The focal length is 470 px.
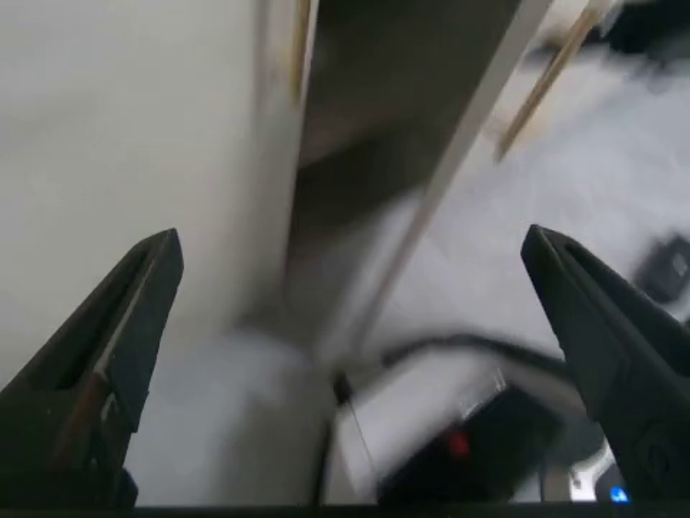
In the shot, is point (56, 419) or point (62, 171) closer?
point (56, 419)

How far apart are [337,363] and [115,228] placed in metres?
0.529

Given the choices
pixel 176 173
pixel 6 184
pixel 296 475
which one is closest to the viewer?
pixel 6 184

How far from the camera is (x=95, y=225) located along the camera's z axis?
0.407 metres

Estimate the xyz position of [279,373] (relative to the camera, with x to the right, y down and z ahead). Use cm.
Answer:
(-11.7, 20.4, 82.3)

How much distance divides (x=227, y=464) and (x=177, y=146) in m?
0.546

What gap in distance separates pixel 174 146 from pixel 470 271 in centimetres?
76.6

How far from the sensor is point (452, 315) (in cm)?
97.6

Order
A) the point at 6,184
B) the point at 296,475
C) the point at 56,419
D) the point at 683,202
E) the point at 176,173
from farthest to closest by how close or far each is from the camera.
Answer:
the point at 683,202, the point at 296,475, the point at 176,173, the point at 6,184, the point at 56,419

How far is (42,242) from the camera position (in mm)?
379

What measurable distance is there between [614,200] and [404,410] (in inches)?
37.63

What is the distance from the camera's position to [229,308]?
792 millimetres

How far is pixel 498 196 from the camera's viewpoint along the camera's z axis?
1133mm

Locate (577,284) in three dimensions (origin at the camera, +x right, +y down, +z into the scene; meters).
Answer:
(0.051, 0.006, 0.105)

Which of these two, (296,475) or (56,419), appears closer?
(56,419)

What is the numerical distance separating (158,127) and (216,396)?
52.6 cm

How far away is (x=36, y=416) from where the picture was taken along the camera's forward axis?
2.70 inches

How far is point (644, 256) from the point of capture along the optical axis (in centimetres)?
120.3

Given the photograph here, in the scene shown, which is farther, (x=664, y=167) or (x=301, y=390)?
(x=664, y=167)

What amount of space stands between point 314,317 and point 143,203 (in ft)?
1.627

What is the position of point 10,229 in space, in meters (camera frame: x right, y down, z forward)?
(-0.260, -0.023, 0.346)

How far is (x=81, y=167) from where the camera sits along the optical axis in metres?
0.352

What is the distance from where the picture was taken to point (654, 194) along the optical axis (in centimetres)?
131.2
